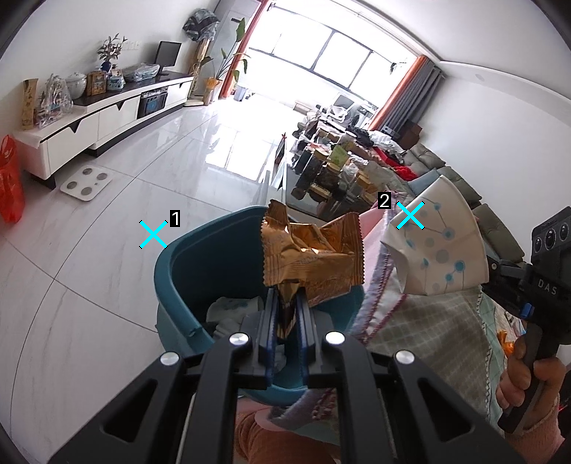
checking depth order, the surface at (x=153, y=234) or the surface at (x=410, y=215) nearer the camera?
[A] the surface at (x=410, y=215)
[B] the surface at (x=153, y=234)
[A] the surface at (x=410, y=215)

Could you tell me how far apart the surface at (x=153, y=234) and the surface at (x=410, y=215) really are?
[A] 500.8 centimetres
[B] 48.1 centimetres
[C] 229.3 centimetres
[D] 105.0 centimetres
[D] 105.0 centimetres

